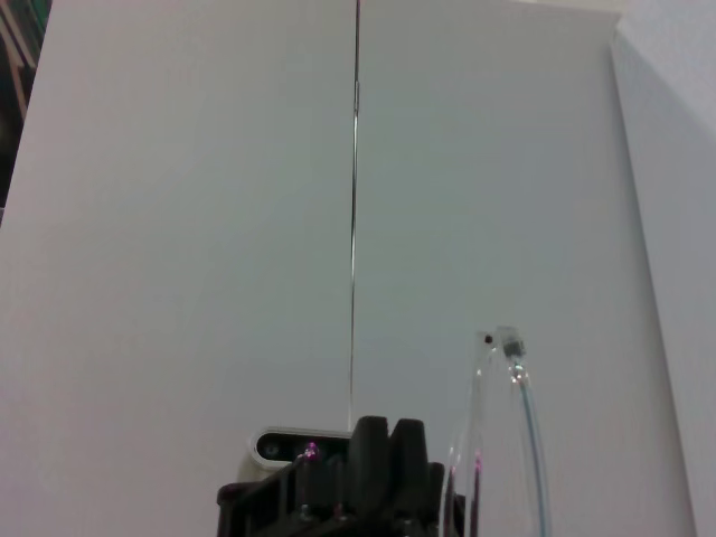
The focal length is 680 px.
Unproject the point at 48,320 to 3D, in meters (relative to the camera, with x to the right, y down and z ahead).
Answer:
(-0.334, 0.053, 0.720)

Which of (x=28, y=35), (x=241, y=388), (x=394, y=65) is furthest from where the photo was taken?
(x=28, y=35)

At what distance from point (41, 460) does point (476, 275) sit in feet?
1.644

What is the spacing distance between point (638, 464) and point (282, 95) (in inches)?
23.41

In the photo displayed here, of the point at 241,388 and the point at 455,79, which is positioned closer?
the point at 241,388

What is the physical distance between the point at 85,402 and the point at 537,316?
0.504 metres

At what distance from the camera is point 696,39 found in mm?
735

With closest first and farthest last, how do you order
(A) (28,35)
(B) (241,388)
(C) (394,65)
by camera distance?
(B) (241,388) < (C) (394,65) < (A) (28,35)

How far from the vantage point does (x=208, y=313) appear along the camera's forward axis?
741 mm

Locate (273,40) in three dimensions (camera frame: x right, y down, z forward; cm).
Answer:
(-11.5, -28.6, 85.0)

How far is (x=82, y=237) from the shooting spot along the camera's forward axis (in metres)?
0.748

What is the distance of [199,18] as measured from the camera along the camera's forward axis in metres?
0.844

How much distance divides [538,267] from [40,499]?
590 mm

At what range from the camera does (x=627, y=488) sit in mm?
750

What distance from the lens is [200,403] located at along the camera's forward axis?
2.335ft

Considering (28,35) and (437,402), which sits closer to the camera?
(437,402)

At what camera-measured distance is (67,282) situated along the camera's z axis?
2.406 ft

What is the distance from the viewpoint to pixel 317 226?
787 mm

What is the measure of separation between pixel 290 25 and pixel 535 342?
0.495m

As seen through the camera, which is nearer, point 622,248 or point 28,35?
point 622,248

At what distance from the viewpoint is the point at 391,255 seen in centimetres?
79.0

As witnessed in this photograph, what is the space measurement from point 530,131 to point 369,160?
0.216 meters

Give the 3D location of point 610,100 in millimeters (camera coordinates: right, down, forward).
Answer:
(323, -224, 901)
